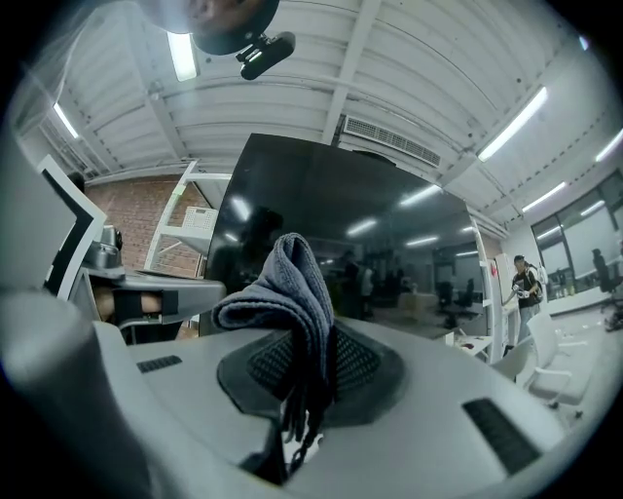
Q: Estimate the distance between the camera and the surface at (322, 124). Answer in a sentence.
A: It's about 129.1 cm away.
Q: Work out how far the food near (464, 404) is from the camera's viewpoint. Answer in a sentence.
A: I don't see any food in this image.
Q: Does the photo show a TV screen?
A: Yep
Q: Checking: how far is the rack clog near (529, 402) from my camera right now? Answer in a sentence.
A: I don't see the rack clog anywhere in the frame.
